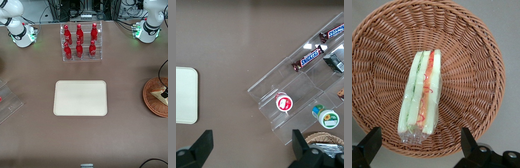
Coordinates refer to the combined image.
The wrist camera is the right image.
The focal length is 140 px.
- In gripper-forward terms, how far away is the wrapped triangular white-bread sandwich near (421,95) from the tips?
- The wrapped triangular white-bread sandwich near (421,95): 0.041 metres.
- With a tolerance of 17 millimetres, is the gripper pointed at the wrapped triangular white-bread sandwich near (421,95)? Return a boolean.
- False
